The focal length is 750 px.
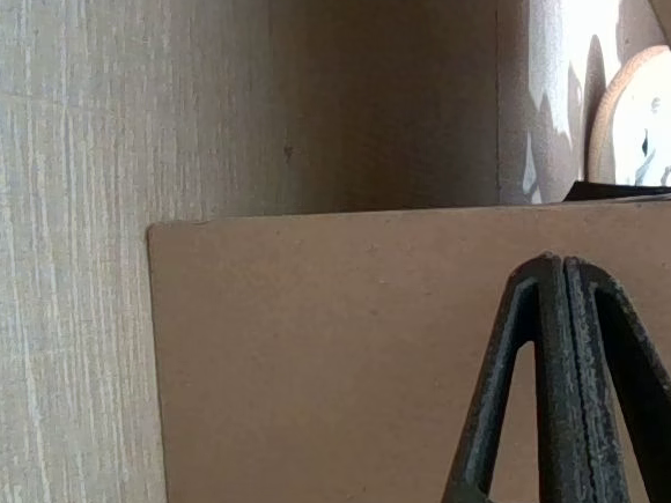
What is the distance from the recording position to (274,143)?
0.22 metres

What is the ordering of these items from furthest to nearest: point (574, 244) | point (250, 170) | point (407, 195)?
1. point (407, 195)
2. point (250, 170)
3. point (574, 244)

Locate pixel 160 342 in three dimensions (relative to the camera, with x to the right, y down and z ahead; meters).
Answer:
(-0.038, 0.021, 0.180)

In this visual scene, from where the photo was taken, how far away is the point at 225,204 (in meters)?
0.20

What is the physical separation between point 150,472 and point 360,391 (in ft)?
0.17

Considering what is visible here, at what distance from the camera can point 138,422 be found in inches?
6.90

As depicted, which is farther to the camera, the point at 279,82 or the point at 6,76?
the point at 279,82

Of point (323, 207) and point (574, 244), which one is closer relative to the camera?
point (574, 244)

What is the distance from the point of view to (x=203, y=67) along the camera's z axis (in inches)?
7.85

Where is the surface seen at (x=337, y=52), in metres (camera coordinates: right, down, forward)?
(0.002, -0.064, 0.255)

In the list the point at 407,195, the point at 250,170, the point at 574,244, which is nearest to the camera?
the point at 574,244

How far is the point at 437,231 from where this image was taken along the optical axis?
0.499 feet

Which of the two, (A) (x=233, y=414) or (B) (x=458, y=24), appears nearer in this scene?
(A) (x=233, y=414)

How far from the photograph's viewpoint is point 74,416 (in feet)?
0.53

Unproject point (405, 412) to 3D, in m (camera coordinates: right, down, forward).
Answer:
(0.015, 0.034, 0.156)

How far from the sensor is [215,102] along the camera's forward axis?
0.666 feet

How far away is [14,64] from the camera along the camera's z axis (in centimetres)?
15.5

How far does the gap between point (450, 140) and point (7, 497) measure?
23.9cm

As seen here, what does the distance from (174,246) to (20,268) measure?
33 mm

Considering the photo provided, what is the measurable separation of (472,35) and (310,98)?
0.15m

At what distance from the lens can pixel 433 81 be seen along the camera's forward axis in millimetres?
322

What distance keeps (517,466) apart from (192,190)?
0.335 ft
